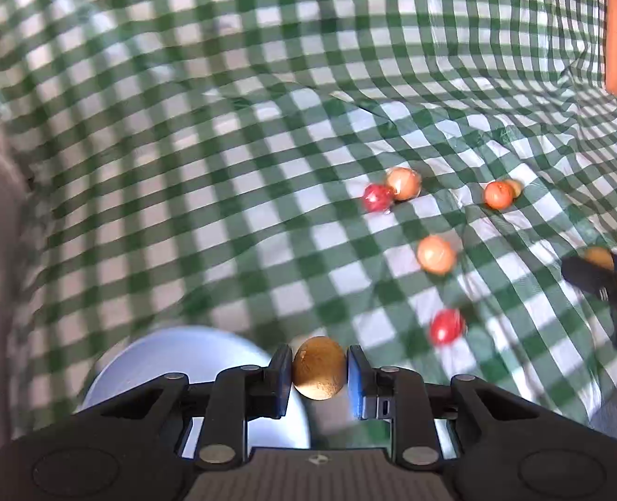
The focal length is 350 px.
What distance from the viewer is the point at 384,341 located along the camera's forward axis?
29.9 centimetres

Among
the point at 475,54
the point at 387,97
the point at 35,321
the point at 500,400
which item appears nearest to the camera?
the point at 500,400

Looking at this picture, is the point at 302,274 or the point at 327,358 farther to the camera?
the point at 302,274

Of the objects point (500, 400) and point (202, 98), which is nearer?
point (500, 400)

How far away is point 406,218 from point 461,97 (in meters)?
0.298

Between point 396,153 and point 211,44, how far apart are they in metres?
0.315

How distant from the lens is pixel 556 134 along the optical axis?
0.469m

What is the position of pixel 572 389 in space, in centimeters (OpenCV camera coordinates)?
(26.3, 13.5, 24.9)

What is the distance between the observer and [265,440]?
0.799ft

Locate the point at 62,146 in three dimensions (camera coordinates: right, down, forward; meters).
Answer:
(-0.383, -0.166, 0.420)

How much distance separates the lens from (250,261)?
1.162ft

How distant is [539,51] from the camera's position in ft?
1.831

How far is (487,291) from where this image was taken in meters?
0.324

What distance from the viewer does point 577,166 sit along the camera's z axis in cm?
42.6

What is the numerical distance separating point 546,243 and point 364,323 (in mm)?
258

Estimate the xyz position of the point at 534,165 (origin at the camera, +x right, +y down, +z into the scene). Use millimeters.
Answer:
(345, -136, 440)

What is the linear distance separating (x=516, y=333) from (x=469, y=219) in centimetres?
14.9

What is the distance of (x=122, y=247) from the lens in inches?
14.45

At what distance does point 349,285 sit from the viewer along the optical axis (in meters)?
0.337

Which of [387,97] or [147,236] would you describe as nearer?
[147,236]

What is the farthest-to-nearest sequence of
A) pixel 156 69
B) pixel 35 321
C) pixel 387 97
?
pixel 387 97, pixel 156 69, pixel 35 321

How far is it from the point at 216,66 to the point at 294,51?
0.124 metres

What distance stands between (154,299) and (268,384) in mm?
274
